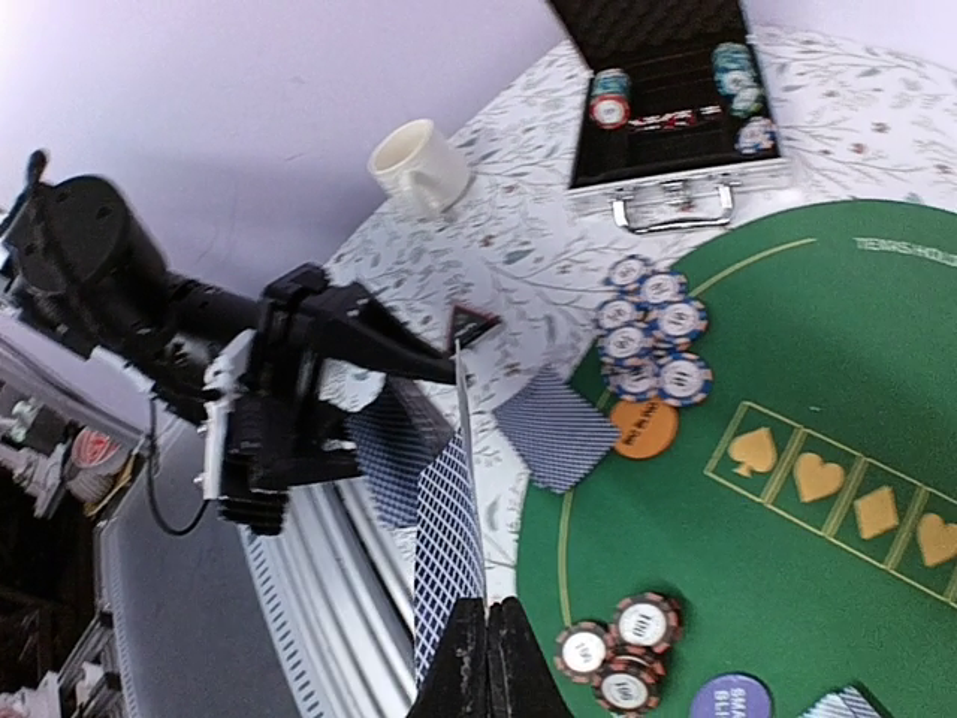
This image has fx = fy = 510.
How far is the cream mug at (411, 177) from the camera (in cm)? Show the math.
Actual size ~ 9.3 cm
Edges: (390, 197), (449, 143)
Size in the image = sqrt((449 - 390)**2 + (197 - 143)**2) = 80 px
Depth = focal length * actual size / size in the image = 510 * 9.3 / 80 = 59.3 cm
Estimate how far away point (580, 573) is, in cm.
30.9
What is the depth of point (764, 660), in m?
0.22
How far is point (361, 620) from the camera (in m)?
0.38
